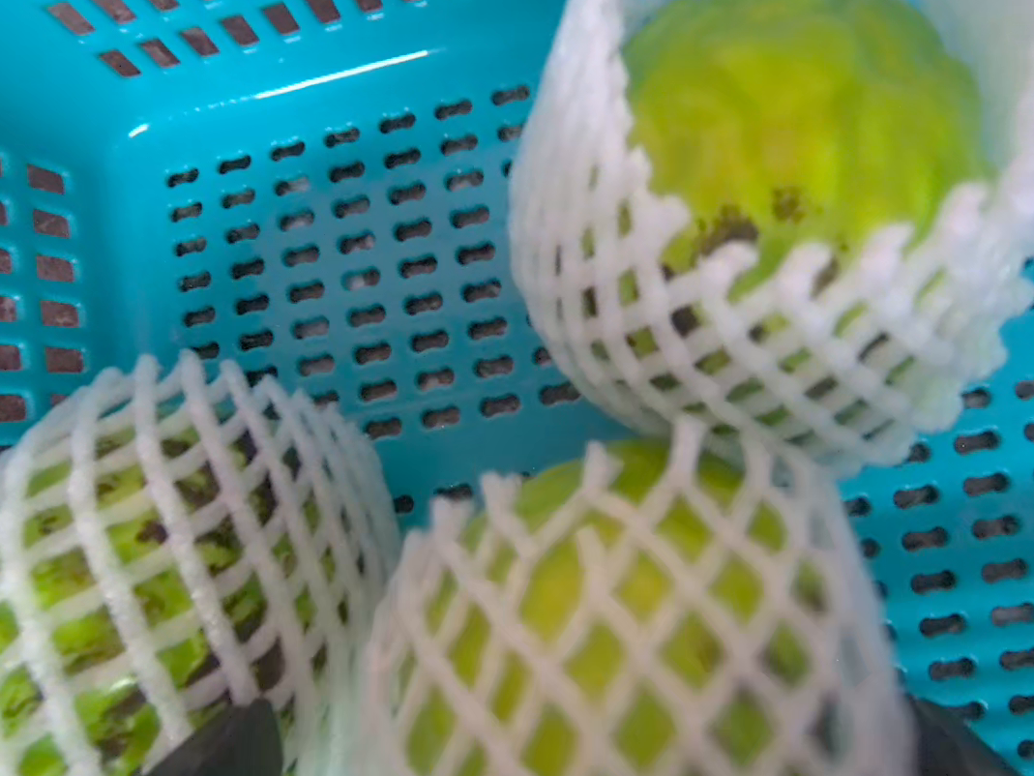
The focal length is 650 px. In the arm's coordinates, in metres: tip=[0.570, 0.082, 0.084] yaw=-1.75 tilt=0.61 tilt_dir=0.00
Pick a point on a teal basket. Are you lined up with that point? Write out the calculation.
Teal basket: pixel (300, 76)
Where the gripper would land, going straight down: (571, 743)
Gap right in the picture ≈ -0.080 m
Gap up in the picture ≈ 0.133 m
Picture right, in the arm's axes = (cos(yaw), sin(yaw)) = (cos(-1.75), sin(-1.75)) = (-0.178, -0.984)
Picture up, in the arm's axes = (-sin(yaw), cos(yaw)) = (0.984, -0.178)
Move = gap right · picture right + gap up · picture up = -0.080 · (-0.178, -0.984) + 0.133 · (0.984, -0.178) = (0.145, 0.055) m
New position = tip + move = (0.570, 0.082) + (0.145, 0.055) = (0.715, 0.137) m
Distance to move = √(0.145² + 0.055²) = 0.155 m
Lined up (within 0.02 m)? 0.155 ≥ 0.02, so no
